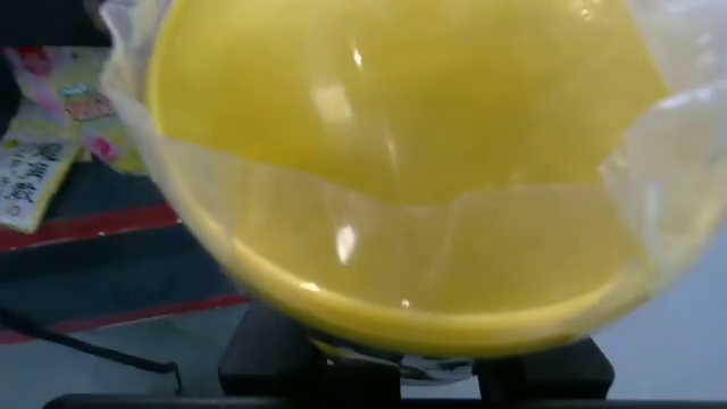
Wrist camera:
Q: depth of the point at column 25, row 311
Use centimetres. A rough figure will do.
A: 90 centimetres
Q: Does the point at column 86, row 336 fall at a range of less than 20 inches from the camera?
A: No
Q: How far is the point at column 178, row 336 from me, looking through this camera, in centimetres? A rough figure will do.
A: 96 centimetres
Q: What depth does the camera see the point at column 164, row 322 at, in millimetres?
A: 973 millimetres
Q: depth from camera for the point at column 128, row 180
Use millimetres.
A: 602 millimetres
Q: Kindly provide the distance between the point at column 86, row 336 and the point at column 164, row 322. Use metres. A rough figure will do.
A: 0.19 metres
